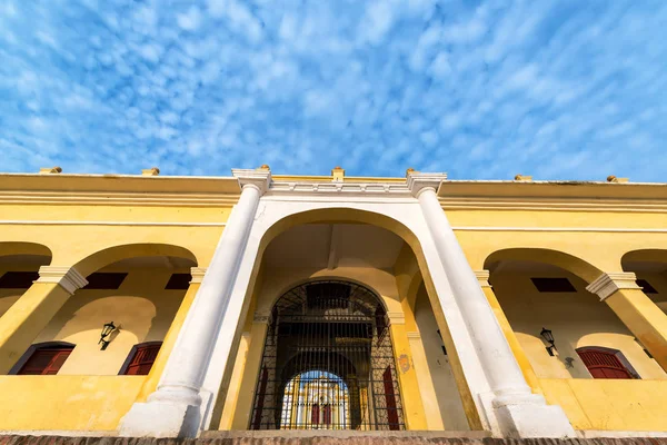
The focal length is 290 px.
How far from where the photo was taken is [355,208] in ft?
18.2

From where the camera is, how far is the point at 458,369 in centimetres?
364

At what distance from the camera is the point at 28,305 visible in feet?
13.3

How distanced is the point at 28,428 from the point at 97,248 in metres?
2.55

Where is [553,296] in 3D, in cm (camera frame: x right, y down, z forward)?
(564, 190, 734)

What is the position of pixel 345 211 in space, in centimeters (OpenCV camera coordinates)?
(23, -21, 559)

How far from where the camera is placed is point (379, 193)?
18.8 feet

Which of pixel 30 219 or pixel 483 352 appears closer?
pixel 483 352

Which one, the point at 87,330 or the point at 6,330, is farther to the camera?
the point at 87,330

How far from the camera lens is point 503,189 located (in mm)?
5895

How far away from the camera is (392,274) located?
7613 mm

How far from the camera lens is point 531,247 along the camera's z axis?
5.14m

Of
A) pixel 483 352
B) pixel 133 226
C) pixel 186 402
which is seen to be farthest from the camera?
pixel 133 226

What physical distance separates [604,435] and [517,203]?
3904 millimetres

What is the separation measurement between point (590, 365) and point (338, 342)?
638 centimetres

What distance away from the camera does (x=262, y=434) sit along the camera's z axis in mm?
2680

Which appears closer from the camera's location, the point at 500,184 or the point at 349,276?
the point at 500,184

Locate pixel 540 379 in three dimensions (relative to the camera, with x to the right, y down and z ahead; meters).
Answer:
(2.65, 2.01, 3.65)

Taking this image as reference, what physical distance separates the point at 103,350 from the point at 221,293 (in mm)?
4429

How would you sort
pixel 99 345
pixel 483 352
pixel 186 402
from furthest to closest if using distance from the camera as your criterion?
pixel 99 345 → pixel 483 352 → pixel 186 402

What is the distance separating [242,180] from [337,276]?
348 cm

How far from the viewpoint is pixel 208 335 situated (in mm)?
3471

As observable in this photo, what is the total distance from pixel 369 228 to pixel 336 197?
149 centimetres
